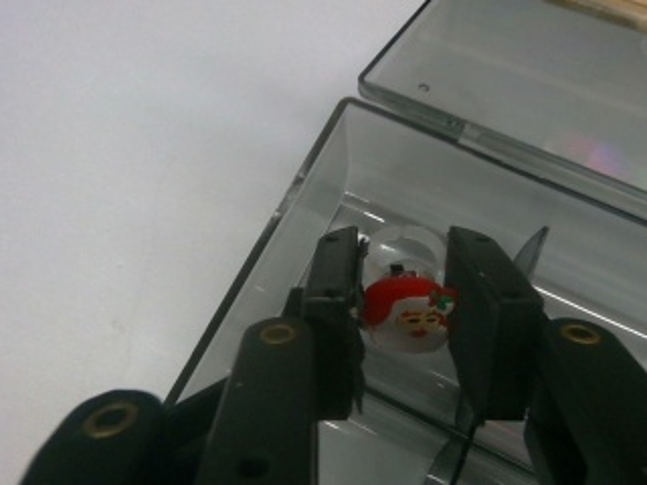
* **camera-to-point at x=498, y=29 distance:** 0.170 meters.
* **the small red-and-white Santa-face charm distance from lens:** 0.087 meters.
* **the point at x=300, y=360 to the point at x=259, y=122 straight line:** 0.118 meters.
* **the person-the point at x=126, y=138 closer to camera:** No person in this image.
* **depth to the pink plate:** Pink plate not found.
